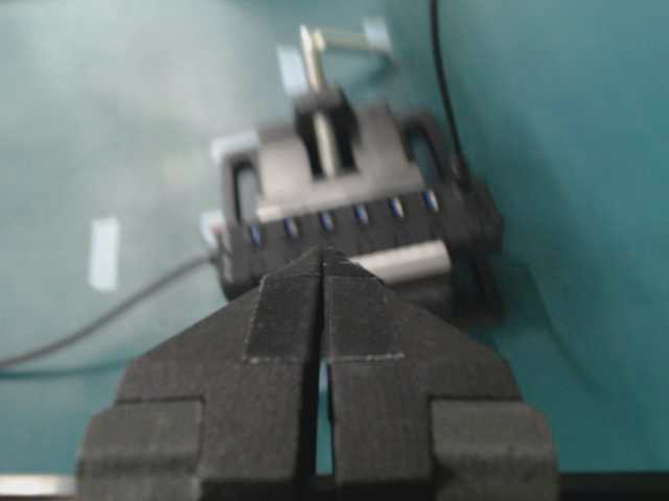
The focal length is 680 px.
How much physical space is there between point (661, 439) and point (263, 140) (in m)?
0.310

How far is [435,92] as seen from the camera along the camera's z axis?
1.720 feet

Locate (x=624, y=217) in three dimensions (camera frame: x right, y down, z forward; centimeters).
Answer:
(18.9, -2.6, 43.4)

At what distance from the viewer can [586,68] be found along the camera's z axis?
20.44 inches

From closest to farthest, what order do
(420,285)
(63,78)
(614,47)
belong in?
(420,285) → (614,47) → (63,78)

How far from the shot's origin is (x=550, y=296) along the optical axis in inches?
16.03

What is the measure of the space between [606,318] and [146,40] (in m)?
0.453

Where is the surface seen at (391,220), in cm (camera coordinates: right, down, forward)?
(3.5, -2.2, 38.8)

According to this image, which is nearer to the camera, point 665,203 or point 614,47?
point 665,203

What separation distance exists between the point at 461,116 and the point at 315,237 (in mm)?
187

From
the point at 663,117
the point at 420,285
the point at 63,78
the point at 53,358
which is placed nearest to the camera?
the point at 420,285

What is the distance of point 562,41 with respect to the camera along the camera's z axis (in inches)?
21.25

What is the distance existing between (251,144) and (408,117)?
0.393 feet

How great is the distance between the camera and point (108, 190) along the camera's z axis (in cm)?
50.6

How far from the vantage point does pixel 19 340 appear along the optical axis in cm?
43.8

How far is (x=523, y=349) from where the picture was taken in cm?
39.0

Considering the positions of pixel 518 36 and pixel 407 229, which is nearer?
pixel 407 229

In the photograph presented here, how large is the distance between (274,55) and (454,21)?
15.4cm

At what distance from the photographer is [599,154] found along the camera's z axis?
46.7 cm

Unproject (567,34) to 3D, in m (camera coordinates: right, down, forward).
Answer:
(0.190, -0.180, 0.543)

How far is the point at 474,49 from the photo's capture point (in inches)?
21.53

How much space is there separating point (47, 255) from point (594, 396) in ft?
1.206
